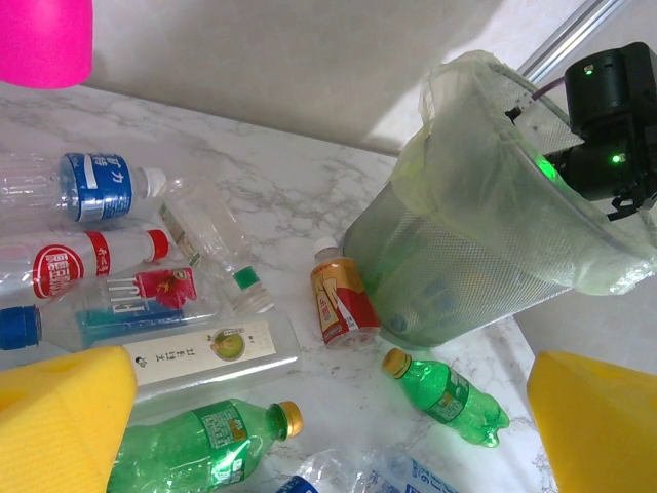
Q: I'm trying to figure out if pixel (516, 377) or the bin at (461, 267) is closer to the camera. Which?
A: The bin at (461, 267).
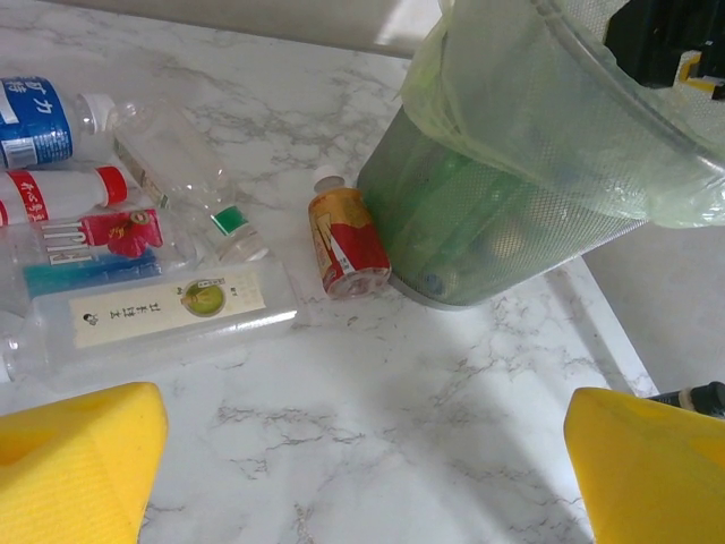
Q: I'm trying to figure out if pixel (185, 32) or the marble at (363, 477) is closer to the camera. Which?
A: The marble at (363, 477).
